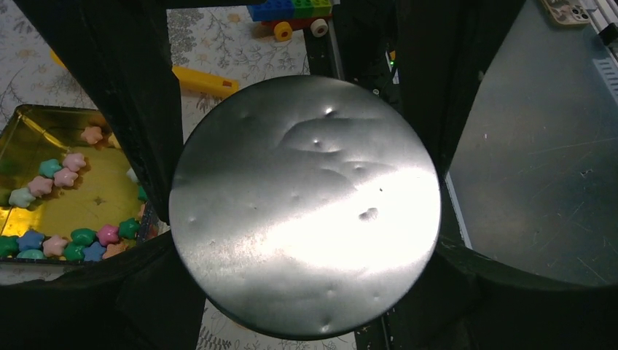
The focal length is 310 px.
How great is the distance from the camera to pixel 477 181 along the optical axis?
43.4cm

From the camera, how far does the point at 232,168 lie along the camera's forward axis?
9.5cm

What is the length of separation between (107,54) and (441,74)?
0.283 ft

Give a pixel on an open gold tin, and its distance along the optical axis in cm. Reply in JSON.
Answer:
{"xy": [44, 131], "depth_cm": 38.1}

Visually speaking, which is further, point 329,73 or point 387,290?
point 329,73

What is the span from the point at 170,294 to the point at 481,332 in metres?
0.09

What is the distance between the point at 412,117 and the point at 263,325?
0.274 feet

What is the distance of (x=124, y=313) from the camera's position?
0.07 meters

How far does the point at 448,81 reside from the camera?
8.7 cm

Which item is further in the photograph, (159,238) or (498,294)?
(159,238)

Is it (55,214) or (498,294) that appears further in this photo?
(55,214)

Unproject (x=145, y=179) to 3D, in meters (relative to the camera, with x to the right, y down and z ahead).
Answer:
(-0.048, 0.000, 0.091)

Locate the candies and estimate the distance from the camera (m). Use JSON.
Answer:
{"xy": [83, 237], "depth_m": 0.336}

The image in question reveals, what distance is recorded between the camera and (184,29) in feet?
1.59

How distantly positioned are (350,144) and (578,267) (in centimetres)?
47.0

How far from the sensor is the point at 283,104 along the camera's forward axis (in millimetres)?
103

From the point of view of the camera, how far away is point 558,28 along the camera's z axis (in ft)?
1.87

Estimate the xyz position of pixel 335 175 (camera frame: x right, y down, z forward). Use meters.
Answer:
(0.008, -0.001, 0.095)

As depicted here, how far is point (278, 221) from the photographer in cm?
8.9
